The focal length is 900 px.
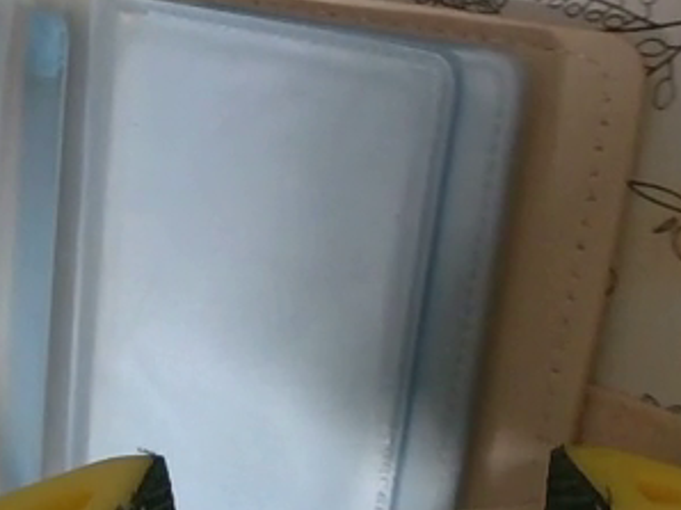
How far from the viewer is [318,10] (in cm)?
11.8

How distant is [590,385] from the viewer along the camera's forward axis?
109mm

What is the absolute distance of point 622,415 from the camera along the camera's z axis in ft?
0.353

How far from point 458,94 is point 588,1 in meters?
0.019

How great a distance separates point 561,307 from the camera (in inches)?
4.17

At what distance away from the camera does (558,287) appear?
106mm

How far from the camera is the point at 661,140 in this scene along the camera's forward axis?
0.324 ft

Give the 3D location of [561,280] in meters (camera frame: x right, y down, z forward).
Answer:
(0.026, 0.003, 0.106)

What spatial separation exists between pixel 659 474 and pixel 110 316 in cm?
8.5

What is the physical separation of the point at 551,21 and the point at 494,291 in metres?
0.032

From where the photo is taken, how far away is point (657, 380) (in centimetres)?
10.6

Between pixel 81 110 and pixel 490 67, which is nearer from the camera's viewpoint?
pixel 490 67

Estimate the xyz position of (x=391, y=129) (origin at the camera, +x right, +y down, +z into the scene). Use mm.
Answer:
(6, -15, 107)

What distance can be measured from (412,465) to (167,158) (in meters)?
0.053

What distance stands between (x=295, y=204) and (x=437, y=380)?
0.094ft

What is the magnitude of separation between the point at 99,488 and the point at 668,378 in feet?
0.209

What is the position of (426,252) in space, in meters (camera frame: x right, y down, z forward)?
(0.010, 0.000, 0.107)

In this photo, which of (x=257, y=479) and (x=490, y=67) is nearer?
(x=490, y=67)

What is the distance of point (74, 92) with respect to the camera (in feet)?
0.436

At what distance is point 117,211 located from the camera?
13.3cm

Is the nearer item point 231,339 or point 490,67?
point 490,67
